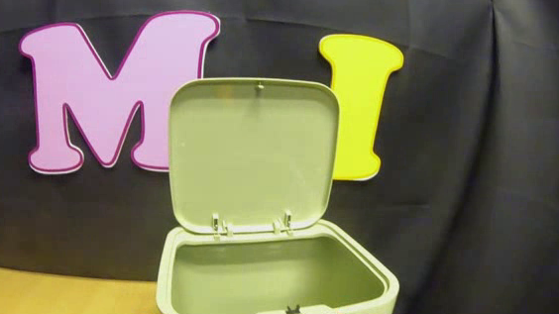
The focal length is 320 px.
The lid is roughly 19 centimeters across.
As the crow flies, the pale green bin at column 262, row 261 to the lid at column 253, row 127 is 20 centimeters.
